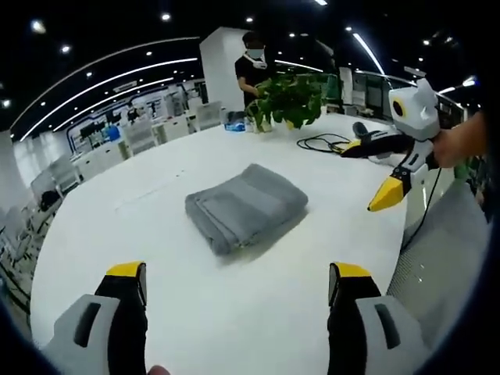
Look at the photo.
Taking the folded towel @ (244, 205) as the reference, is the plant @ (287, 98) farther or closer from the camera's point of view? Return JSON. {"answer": "farther"}
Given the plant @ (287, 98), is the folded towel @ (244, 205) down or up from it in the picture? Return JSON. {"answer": "down"}
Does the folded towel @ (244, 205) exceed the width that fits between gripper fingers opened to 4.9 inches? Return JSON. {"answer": true}
